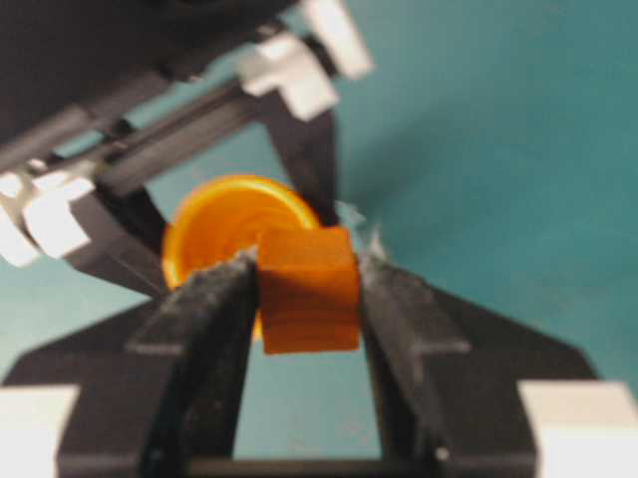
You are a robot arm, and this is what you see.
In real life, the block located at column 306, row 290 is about 1.2 inches long.
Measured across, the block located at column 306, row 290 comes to 0.8 inches.
